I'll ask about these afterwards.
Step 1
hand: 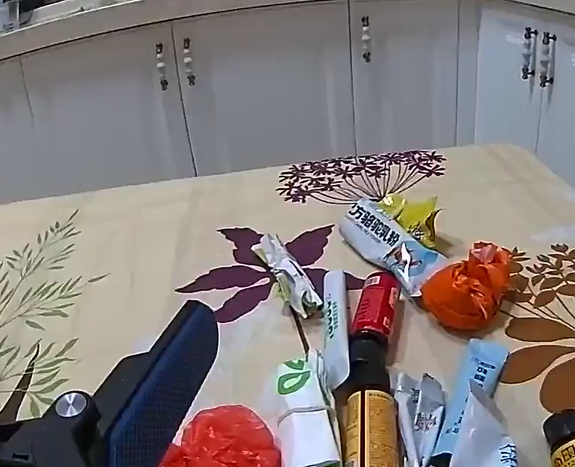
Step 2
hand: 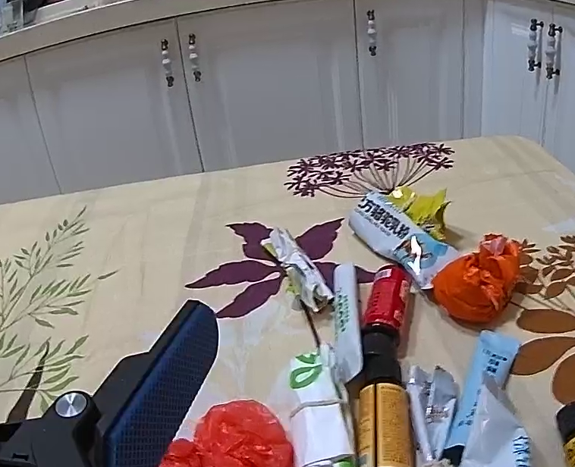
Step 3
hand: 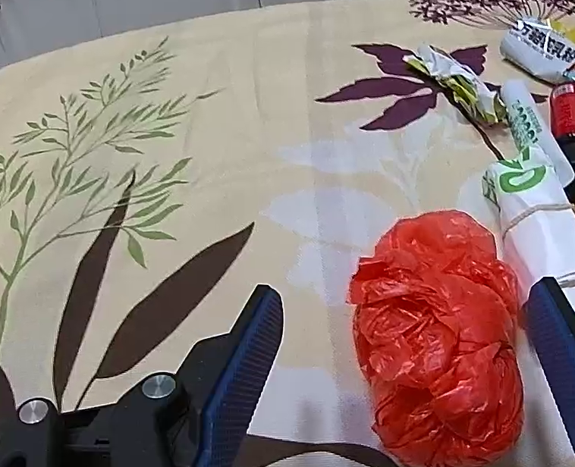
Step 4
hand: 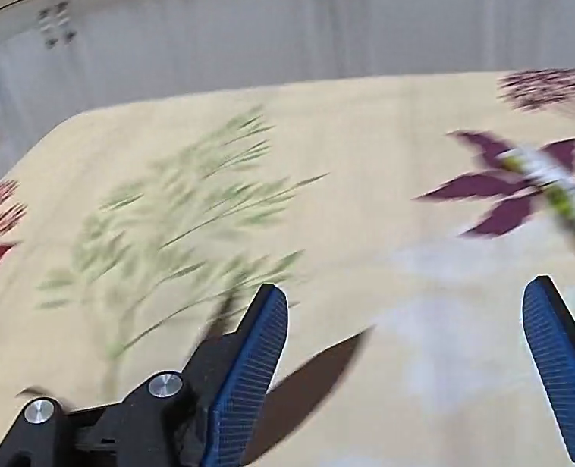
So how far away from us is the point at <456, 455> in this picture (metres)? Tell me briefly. Roughly 0.162 m from the viewpoint.
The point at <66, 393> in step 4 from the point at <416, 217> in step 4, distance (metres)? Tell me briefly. Around 0.227 m.
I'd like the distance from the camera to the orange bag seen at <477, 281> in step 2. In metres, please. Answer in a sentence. It's roughly 0.241 m from the lens.
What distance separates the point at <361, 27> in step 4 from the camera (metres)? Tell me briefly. About 1.031 m from the camera.
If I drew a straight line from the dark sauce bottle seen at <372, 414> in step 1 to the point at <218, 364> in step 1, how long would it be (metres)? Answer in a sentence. I get 0.106 m.
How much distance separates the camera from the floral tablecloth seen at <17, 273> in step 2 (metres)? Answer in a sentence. It's 0.385 m away.
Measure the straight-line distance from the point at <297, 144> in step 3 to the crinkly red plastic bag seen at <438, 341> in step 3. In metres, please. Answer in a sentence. I get 0.157 m.
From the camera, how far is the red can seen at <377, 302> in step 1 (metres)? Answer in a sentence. The depth is 0.267 m.
